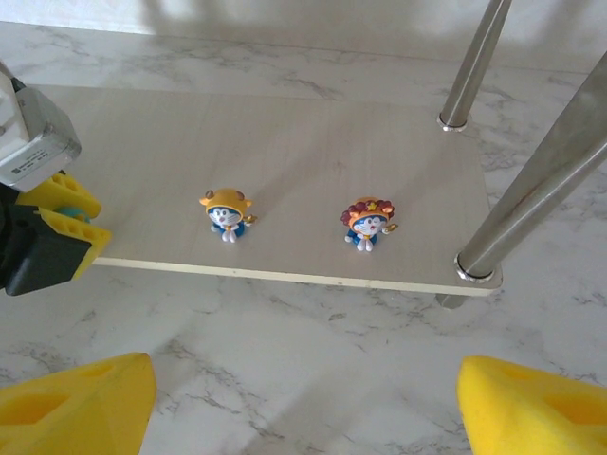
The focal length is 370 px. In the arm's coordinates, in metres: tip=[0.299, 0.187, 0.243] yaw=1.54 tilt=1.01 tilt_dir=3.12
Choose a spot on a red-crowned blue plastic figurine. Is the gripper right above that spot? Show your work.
Red-crowned blue plastic figurine: pixel (367, 223)
Going straight down, the gripper lands at: (311, 442)
Gap right in the picture: about 0.041 m
Gap up in the picture: about 0.130 m
Picture right, in the arm's axes = (cos(yaw), sin(yaw)) = (cos(1.54), sin(1.54)) = (0.031, 1.000)
Picture up, in the arm's axes = (-sin(yaw), cos(yaw)) = (-1.000, 0.031)
Move = gap right * picture right + gap up * picture up = 0.041 * (0.031, 1.000) + 0.130 * (-1.000, 0.031) = (-0.129, 0.045) m
Goal = tip + move = (0.299, 0.187) + (-0.129, 0.045) = (0.170, 0.232) m
Distance to move = sqrt((-0.129)^2 + 0.045^2) = 0.137 m
Lined up (within 0.02 m)? 0.137 >= 0.02, so no
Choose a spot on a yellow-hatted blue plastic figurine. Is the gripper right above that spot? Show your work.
Yellow-hatted blue plastic figurine: pixel (226, 213)
Going straight down, the gripper lands at: (311, 442)
Gap right in the picture: about -0.060 m
Gap up in the picture: about 0.138 m
Picture right, in the arm's axes = (cos(yaw), sin(yaw)) = (cos(1.54), sin(1.54)) = (0.031, 1.000)
Picture up, in the arm's axes = (-sin(yaw), cos(yaw)) = (-1.000, 0.031)
Move = gap right * picture right + gap up * picture up = -0.060 * (0.031, 1.000) + 0.138 * (-1.000, 0.031) = (-0.140, -0.056) m
Goal = tip + move = (0.299, 0.187) + (-0.140, -0.056) = (0.159, 0.131) m
Distance to move = sqrt((-0.140)^2 + (-0.056)^2) = 0.151 m
Lined up (within 0.02 m)? 0.151 >= 0.02, so no
